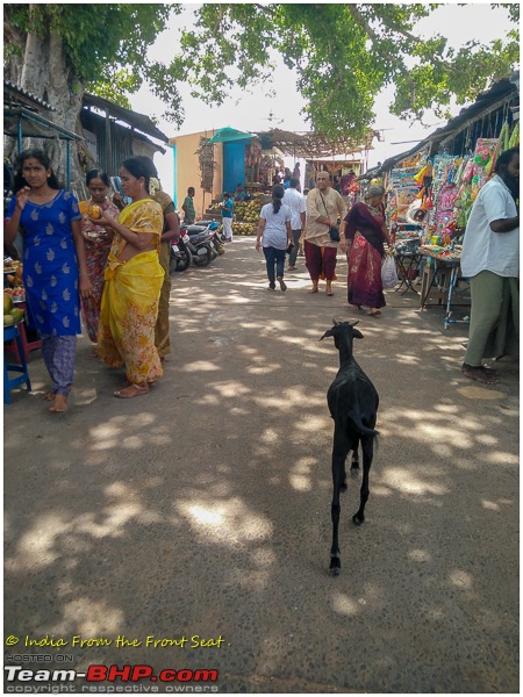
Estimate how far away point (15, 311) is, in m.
3.896
